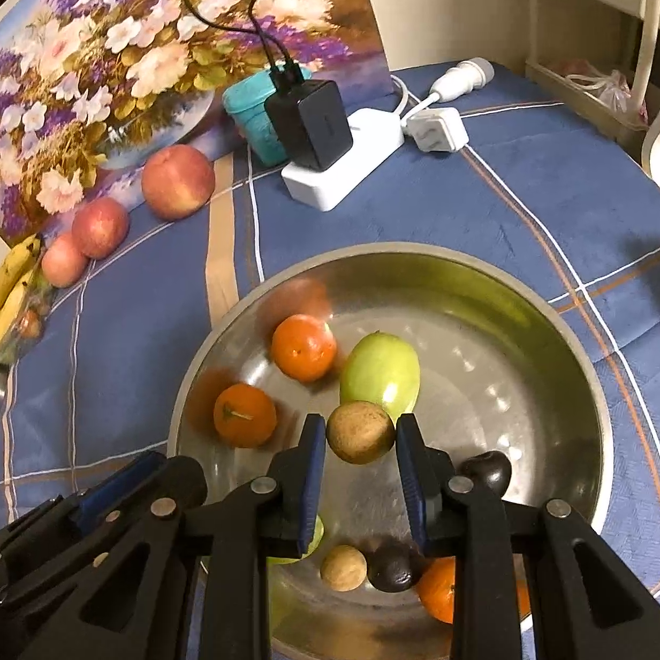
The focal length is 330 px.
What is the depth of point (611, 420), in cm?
14.5
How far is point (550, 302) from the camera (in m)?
0.181
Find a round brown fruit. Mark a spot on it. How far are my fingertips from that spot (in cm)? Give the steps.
Where the fingertips would meet: pixel (359, 430), depth: about 12.9 cm
Round brown fruit: pixel (359, 431), depth: about 11.7 cm
Ahead = object depth - fingertip depth = 11.7 - 12.9 = -1.2 cm
Right of the fingertips: about 0.0 cm
Down from the fingertips: about -0.3 cm
Total distance = sqrt(ahead^2 + right^2 + down^2) = sqrt((-1.2)^2 + 0.0^2 + (-0.3)^2) = 1.2 cm
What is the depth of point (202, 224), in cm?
27.2
